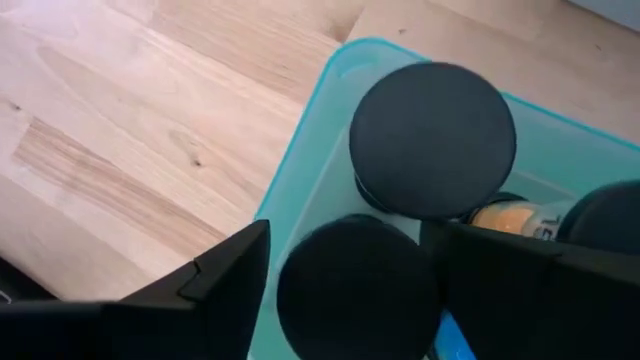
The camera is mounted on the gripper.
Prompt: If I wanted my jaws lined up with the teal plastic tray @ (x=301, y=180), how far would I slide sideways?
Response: left by 0.021 m

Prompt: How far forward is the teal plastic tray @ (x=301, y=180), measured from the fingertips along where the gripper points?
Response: 0.091 m

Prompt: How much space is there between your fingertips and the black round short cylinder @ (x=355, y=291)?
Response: 0.027 m

